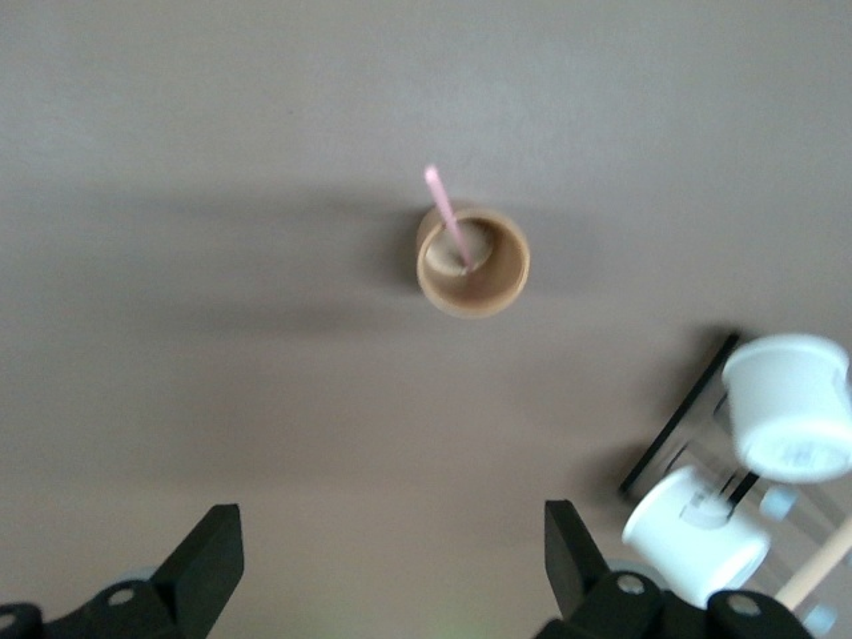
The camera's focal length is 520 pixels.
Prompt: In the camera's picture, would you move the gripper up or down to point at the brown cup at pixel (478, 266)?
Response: Up.

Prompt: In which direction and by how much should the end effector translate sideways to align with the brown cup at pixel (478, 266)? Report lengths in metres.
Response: 0.060 meters to the right.

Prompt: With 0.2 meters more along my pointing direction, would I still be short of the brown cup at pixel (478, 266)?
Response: Yes.

